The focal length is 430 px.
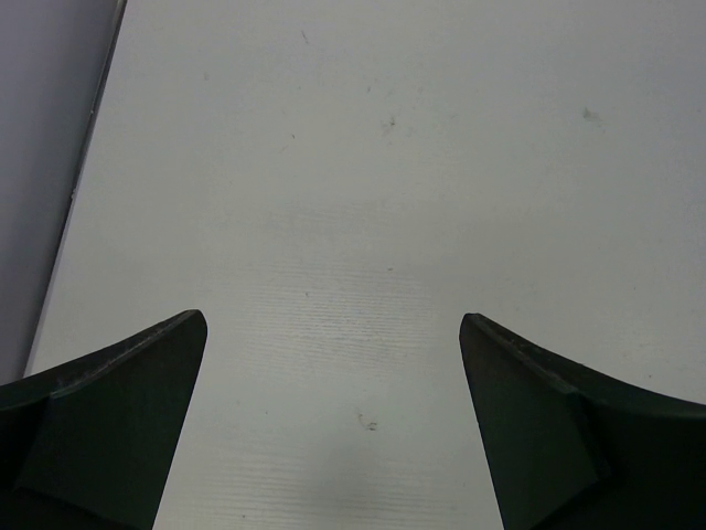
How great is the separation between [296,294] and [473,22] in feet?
1.089

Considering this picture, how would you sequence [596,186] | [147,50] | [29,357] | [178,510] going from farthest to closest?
[147,50], [596,186], [29,357], [178,510]

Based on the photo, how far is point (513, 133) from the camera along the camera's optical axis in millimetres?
404

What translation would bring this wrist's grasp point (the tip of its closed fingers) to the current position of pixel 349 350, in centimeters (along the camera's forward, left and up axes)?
(20.2, -0.6, -4.7)

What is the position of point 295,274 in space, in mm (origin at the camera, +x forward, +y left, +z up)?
(368, 45, -2)

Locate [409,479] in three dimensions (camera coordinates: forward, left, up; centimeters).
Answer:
(32.7, -4.7, -15.8)

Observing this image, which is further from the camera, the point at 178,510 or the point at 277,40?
the point at 277,40

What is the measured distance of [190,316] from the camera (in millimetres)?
138

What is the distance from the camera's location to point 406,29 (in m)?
0.435

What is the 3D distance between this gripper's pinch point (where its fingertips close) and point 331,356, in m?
0.208

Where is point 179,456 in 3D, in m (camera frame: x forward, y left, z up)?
(0.331, 0.131, -0.142)

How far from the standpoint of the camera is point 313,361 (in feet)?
1.147

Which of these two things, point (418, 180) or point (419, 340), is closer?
point (419, 340)

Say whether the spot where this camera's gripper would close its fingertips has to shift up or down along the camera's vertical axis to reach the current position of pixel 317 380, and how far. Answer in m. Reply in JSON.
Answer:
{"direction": "down", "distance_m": 0.070}

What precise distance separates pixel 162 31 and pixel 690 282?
550 millimetres

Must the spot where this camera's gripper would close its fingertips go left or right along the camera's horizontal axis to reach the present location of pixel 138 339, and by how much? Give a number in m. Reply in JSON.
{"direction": "left", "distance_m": 0.050}

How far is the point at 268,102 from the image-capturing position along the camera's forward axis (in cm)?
41.2

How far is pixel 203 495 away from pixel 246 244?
20.1 centimetres

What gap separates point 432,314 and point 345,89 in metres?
0.230

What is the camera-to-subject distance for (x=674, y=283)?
14.42 inches

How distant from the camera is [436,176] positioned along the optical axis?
0.392 meters

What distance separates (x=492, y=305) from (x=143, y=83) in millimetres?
389

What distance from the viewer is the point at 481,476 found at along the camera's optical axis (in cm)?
32.7

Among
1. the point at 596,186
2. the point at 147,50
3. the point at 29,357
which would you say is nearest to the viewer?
the point at 29,357

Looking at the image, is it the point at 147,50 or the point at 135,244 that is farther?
the point at 147,50

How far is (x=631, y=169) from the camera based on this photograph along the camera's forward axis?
0.394 meters

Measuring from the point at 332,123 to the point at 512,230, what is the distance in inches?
7.56
